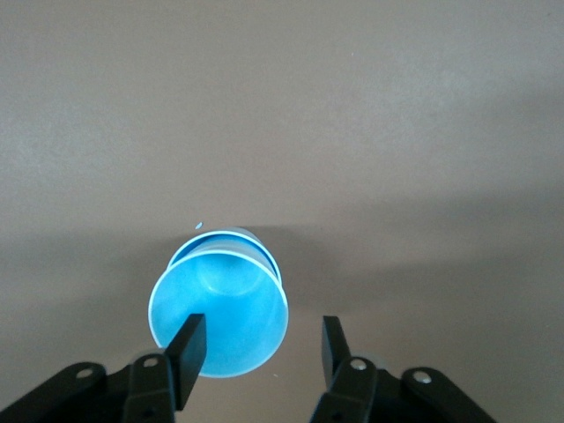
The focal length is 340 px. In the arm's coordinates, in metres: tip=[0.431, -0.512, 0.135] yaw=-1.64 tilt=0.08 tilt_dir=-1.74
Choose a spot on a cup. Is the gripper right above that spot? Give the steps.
Cup: at (222, 275)
Spot straight below the gripper: (261, 276)
Gap right in the picture ≈ -0.032 m
Gap up in the picture ≈ 0.001 m
Picture right, in the arm's axes = (cos(yaw), sin(yaw)) = (cos(-1.64), sin(-1.64)) = (-0.069, -0.998)
Picture up, in the arm's axes = (-sin(yaw), cos(yaw)) = (0.998, -0.069)
Move = gap right × picture right + gap up × picture up = -0.032 × (-0.069, -0.998) + 0.001 × (0.998, -0.069) = (0.003, 0.032) m
Goal = tip + move = (0.431, -0.512) + (0.003, 0.032) = (0.434, -0.480) m
Length of the move = √(0.003² + 0.032²) = 0.032 m
Lined up (within 0.02 m)? 0.032 ≥ 0.02, so no
